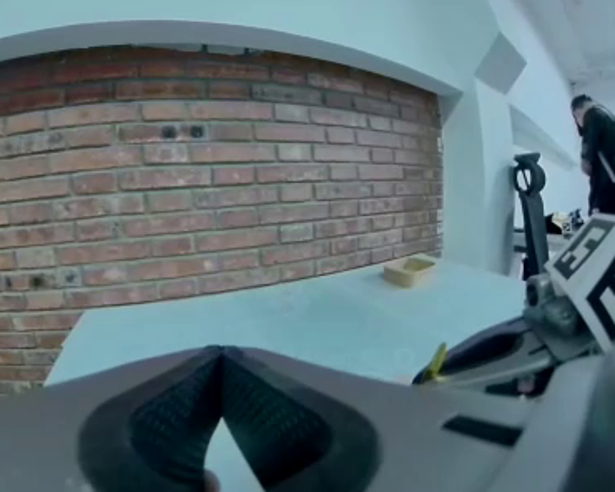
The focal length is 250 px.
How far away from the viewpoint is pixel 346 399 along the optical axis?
0.241 feet

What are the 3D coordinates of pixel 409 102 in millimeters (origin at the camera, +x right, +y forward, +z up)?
(439, 944, 556)

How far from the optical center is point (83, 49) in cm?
33.9

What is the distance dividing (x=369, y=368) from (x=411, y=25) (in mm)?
1045

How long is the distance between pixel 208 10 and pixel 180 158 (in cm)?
35.9

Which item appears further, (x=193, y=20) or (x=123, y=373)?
(x=193, y=20)

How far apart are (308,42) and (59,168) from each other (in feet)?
2.337

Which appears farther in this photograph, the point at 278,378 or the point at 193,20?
the point at 193,20

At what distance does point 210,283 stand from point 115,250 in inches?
10.41

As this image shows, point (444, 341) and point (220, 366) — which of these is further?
point (444, 341)

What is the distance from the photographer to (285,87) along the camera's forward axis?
2.145 feet

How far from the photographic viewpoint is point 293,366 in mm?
96

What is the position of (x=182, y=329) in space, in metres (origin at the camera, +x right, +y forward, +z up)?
(-0.248, 0.461, -0.181)

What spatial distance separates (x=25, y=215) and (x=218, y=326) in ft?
1.792

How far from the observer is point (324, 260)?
32.46 inches

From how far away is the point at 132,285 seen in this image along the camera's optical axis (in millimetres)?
521

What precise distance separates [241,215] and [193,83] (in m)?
0.375

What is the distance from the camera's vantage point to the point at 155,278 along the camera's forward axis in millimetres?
552

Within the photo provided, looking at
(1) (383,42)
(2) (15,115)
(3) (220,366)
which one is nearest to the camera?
(3) (220,366)

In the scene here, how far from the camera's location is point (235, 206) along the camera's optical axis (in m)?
0.636

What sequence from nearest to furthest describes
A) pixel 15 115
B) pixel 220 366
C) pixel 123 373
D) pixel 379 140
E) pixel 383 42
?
pixel 123 373 → pixel 220 366 → pixel 15 115 → pixel 383 42 → pixel 379 140

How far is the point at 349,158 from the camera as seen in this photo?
2.675ft

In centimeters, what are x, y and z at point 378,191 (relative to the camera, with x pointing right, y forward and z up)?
(25.3, 90.4, 18.6)
